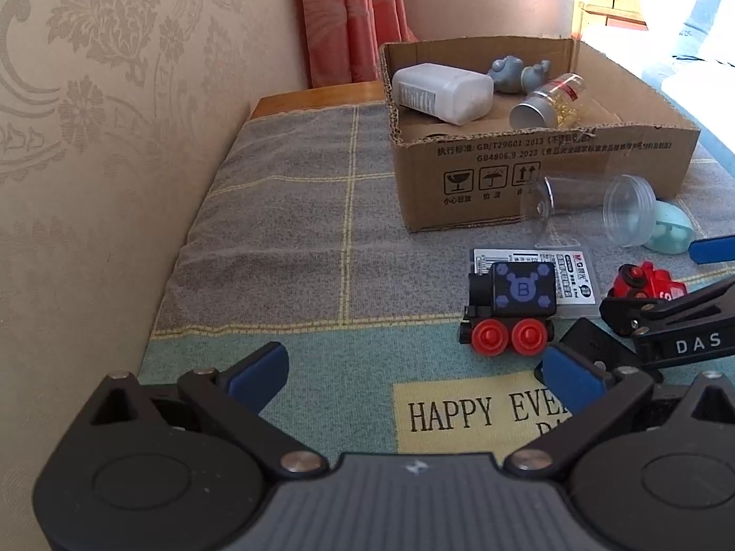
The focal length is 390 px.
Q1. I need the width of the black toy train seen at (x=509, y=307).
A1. Approx. 5.0 centimeters.

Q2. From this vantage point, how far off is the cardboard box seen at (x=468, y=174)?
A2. Approx. 25.2 centimeters.

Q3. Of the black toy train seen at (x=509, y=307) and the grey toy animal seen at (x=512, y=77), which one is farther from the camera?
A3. The grey toy animal.

